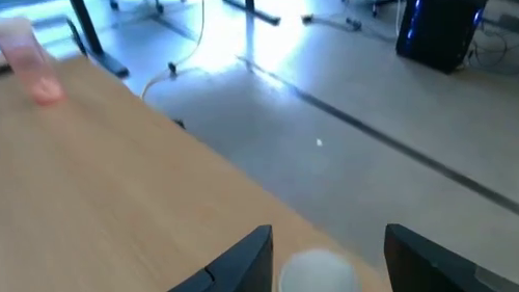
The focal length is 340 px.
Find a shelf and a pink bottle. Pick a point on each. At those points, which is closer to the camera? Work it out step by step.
Shelf: pixel (100, 221), depth ≈ 19.3 cm
Pink bottle: pixel (27, 63), depth ≈ 25.1 cm
Comparison: 19.3 < 25.1
Closer: shelf
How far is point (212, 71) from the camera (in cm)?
221.2
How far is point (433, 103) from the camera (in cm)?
208.1
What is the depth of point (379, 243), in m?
1.346
